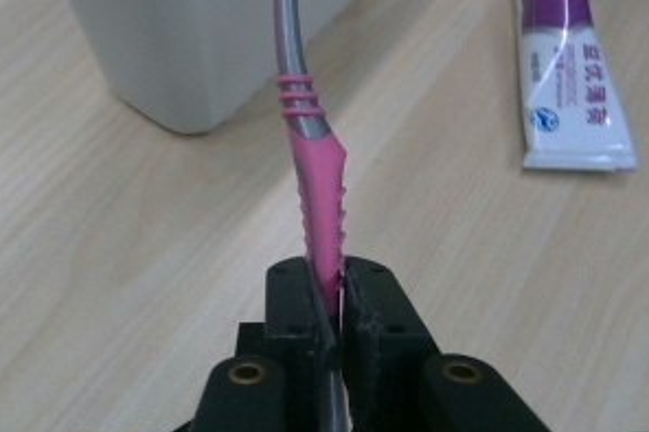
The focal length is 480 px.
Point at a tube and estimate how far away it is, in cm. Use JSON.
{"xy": [575, 128], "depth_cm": 20.7}
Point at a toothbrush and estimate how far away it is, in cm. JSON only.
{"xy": [316, 150], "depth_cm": 8.9}
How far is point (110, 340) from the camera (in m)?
0.179
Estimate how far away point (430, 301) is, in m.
0.188
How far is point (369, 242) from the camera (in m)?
0.198
